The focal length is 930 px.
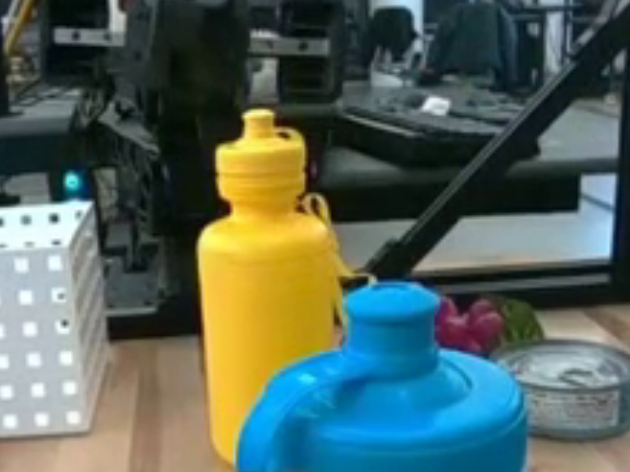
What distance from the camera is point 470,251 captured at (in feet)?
3.090

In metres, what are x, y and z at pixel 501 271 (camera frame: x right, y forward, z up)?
(0.159, 0.838, -0.034)

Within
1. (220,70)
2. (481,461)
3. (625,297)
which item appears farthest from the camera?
(625,297)

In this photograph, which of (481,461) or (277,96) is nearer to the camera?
(481,461)

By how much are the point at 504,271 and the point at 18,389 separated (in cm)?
45.0

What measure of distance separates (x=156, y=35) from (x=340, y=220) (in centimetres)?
62.1

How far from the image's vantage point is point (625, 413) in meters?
0.557

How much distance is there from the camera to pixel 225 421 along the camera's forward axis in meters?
0.502

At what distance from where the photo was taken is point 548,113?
76.0cm

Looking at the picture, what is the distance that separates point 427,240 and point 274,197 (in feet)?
1.044

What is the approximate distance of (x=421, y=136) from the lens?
111.3cm

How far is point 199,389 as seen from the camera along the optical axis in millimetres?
636

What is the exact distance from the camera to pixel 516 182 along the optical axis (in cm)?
108.9

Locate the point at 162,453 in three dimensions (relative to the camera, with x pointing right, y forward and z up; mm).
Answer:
(-91, 539, -129)

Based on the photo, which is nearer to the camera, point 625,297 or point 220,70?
point 220,70

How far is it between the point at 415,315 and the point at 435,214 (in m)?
0.575

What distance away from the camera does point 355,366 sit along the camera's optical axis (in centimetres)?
19.6

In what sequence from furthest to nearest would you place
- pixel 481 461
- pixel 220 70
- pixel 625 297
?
pixel 625 297 → pixel 220 70 → pixel 481 461

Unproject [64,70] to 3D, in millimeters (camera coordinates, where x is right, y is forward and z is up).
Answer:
(-157, 581, 103)

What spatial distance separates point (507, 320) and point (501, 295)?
0.156 metres

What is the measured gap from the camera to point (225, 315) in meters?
0.476

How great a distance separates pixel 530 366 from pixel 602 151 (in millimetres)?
572
